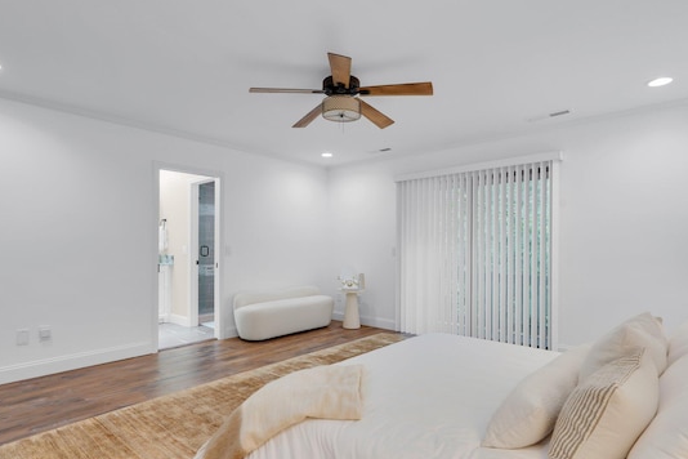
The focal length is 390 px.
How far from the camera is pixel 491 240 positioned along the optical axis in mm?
4768

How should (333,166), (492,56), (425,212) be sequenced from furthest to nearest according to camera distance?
1. (333,166)
2. (425,212)
3. (492,56)

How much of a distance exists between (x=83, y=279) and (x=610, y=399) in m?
4.43

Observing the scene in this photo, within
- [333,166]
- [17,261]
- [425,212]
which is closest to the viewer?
[17,261]

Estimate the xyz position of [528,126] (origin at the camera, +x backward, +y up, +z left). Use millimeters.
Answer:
(-4396, 1142, -2071)

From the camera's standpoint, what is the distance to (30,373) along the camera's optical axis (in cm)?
356

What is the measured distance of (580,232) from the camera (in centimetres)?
419

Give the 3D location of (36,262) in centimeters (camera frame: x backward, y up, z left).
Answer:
(-365, -31, 291)

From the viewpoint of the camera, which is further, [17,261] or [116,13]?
[17,261]

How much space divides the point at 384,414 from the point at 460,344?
1301mm

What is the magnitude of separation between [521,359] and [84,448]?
2.71 metres

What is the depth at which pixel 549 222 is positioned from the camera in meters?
4.35

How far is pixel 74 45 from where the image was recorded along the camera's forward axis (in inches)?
105

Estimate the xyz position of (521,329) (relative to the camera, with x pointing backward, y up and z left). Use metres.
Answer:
(-4.52, -1.17, -2.07)

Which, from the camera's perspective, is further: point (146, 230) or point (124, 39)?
point (146, 230)

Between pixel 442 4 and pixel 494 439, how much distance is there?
7.17ft

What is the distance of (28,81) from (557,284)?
17.7 ft

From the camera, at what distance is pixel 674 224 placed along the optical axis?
12.0 feet

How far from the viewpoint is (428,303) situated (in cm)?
534

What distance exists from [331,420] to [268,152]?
4569 mm

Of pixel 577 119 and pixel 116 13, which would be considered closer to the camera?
pixel 116 13

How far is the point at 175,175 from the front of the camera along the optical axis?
6.21 m

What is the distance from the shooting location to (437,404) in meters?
1.73
